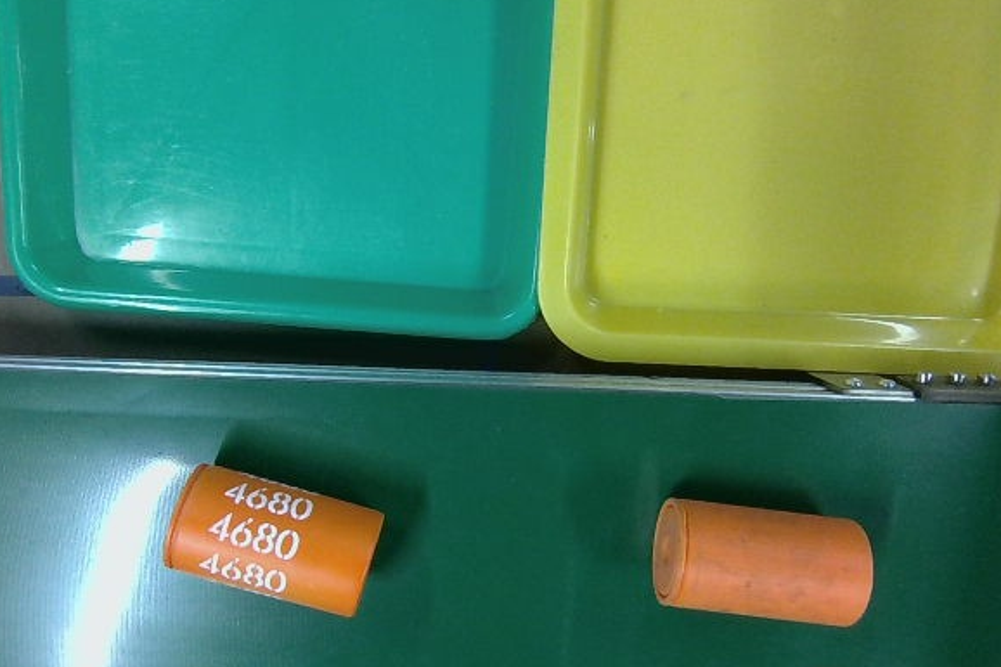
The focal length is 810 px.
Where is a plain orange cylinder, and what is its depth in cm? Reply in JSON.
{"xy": [723, 558], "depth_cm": 33.2}
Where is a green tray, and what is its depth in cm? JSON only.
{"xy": [295, 156], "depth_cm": 38.3}
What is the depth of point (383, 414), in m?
0.345
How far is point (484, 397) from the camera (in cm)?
34.3
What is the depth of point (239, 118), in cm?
37.8
